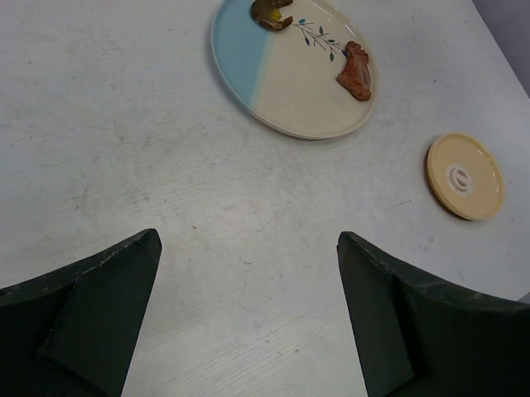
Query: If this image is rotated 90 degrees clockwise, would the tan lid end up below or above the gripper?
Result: Below
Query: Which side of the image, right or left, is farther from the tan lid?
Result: Left
